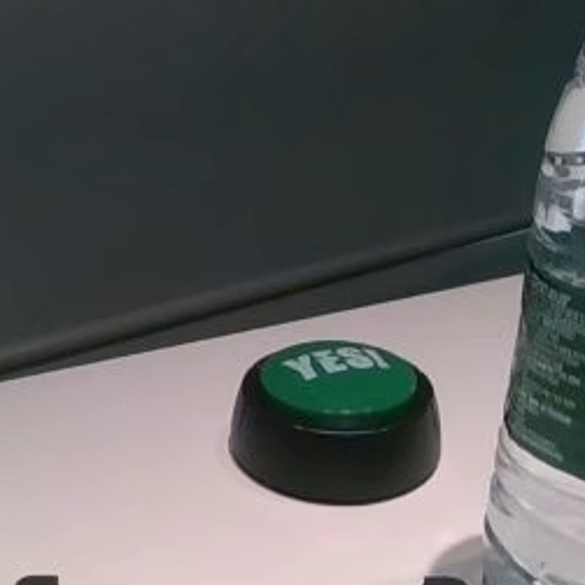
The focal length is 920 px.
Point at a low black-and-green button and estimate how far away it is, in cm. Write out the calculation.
Position in the image: (336, 416)
Endpoints: (234, 421), (437, 421)
Size in the image = 437 - 234 = 203 px
Actual size: about 7.8 cm
Distance = focal length * actual size / size in the image = 920 * 7.8 / 203 = 35.3 cm
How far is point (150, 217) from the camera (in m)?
0.82
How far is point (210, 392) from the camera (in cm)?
43.3
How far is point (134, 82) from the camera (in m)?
0.76
